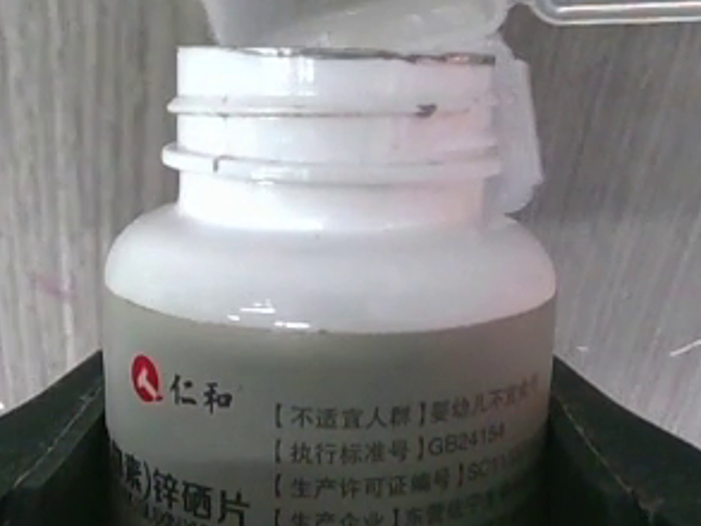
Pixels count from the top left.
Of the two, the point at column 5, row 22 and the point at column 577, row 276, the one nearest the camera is the point at column 5, row 22.
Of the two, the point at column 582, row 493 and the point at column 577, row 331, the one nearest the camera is the point at column 582, row 493.
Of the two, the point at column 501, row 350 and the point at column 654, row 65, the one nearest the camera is the point at column 501, row 350.
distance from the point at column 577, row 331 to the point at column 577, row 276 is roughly 1.4 cm
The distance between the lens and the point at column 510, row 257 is 9.6 cm.
